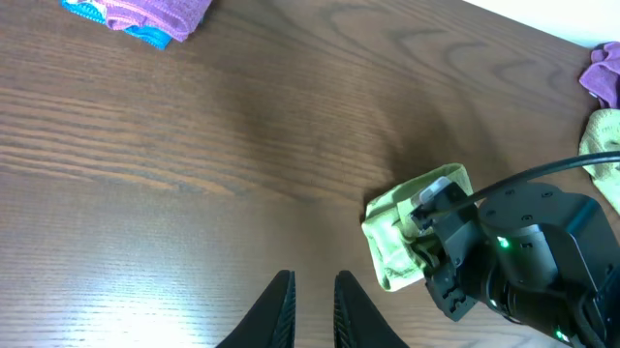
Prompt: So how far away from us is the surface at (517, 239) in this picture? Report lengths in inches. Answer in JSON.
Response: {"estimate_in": 8.4}

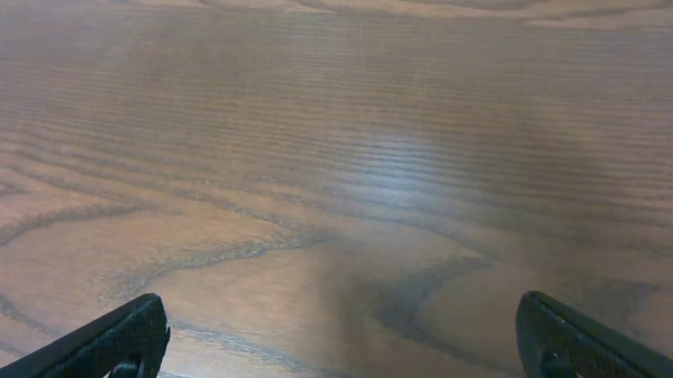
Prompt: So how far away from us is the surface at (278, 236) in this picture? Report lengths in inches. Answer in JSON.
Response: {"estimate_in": 7.6}

